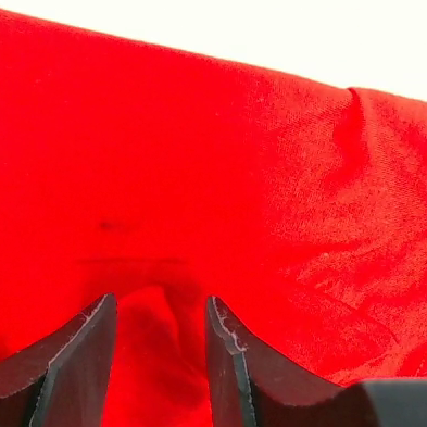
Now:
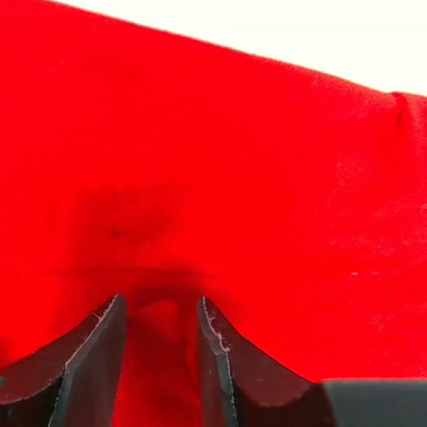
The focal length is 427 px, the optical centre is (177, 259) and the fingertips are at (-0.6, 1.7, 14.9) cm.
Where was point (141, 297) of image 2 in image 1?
[133, 285]
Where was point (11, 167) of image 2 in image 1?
[7, 170]
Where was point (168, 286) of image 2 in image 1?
[158, 274]
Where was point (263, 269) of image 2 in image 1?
[241, 256]
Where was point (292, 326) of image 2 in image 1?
[272, 309]
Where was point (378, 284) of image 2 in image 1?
[347, 264]
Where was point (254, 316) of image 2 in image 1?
[238, 299]
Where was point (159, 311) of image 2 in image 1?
[149, 297]
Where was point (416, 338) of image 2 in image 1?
[388, 316]
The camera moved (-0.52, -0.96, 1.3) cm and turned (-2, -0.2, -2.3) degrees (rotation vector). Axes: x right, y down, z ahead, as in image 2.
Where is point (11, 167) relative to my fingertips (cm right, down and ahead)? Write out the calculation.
Match in image 1: (7, 170)
Lens distortion: small
With the camera's turn undone = (7, 170) rotated by (2, 0.2, 2.3) degrees = (11, 148)
Parallax in y = 148 - 167 = -19 px
Pixels from centre = 148 - 259 = -111 px
Depth = (focal length × move down - pixels from centre × move ahead) / parallax = (427 × (-0.96) - (-111) × 1.3) / (-19) = (-409.92 - (-144.3)) / (-19) = -265.62 / (-19) = 14.0 cm
Right of the camera = (x - centre x) × depth / focal length = (11 - 177) × 14.0 / 427 = -5.4 cm
Down from the camera = (y - centre y) × depth / focal length = (167 - 259) × 14.0 / 427 = -3.0 cm
Offset = (right, down, depth) - fingertips = (-5.4, -3.0, 14.0) - (-0.6, 1.7, 14.9) = (-4.8, -4.7, -0.9) cm
Would closing now pinch that exact spot? no
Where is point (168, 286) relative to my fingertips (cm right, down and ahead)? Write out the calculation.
Match in image 1: (158, 274)
Lens distortion: small
With the camera's turn undone = (158, 274) rotated by (2, 0.2, 2.3) degrees = (159, 258)
Parallax in y = 258 - 286 = -28 px
Pixels from centre = 258 - 259 = -1 px
Depth = (focal length × move down - pixels from centre × move ahead) / parallax = (427 × (-0.96) - (-1) × 1.3) / (-28) = (-409.92 - (-1.3)) / (-28) = -408.62 / (-28) = 14.6 cm
Right of the camera = (x - centre x) × depth / focal length = (168 - 177) × 14.6 / 427 = -0.3 cm
Down from the camera = (y - centre y) × depth / focal length = (286 - 259) × 14.6 / 427 = 0.9 cm
Offset = (right, down, depth) - fingertips = (-0.3, 0.9, 14.6) - (-0.6, 1.7, 14.9) = (0.3, -0.8, -0.3) cm
Would closing now pinch that exact spot? yes
